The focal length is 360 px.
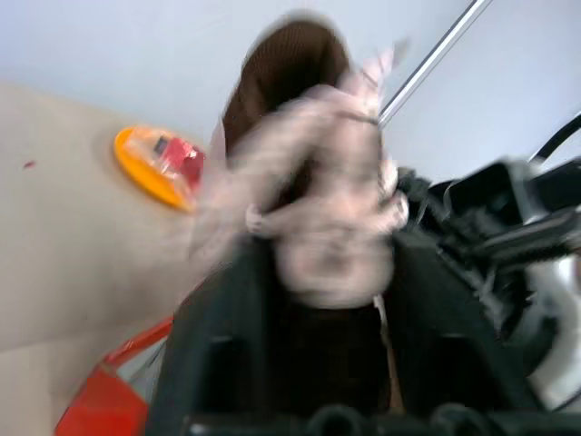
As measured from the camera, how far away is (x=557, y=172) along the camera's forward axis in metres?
0.154

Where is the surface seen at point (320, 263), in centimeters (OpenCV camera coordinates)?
(0.7, 1.0, 7.7)

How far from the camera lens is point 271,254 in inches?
3.19

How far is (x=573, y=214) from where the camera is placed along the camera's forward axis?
0.095 m

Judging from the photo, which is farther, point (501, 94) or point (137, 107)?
point (501, 94)

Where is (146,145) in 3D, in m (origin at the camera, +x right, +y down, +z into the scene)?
(-0.207, -0.103, 0.517)

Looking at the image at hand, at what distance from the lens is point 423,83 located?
3.193 ft

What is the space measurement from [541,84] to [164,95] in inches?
35.33

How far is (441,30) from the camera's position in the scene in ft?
3.001

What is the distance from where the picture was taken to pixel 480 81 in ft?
3.034

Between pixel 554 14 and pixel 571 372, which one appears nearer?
pixel 571 372

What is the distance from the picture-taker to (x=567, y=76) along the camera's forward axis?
0.869 meters

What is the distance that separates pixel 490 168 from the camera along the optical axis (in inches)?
6.60

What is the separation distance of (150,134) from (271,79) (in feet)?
1.690

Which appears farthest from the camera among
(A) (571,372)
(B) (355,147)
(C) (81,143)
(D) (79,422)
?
(C) (81,143)

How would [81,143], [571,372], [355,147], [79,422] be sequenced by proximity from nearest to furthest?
[355,147] < [571,372] < [79,422] < [81,143]

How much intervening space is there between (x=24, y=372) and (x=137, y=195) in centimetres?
25.8

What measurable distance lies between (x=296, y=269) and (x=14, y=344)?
27.6 centimetres

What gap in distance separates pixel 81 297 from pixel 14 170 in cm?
16.8

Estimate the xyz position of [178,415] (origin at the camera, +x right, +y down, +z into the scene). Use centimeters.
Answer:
(-2.0, 3.6, 6.4)

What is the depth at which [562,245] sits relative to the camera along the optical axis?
0.096 m

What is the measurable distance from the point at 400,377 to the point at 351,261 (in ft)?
0.092

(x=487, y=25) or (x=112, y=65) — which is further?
(x=487, y=25)
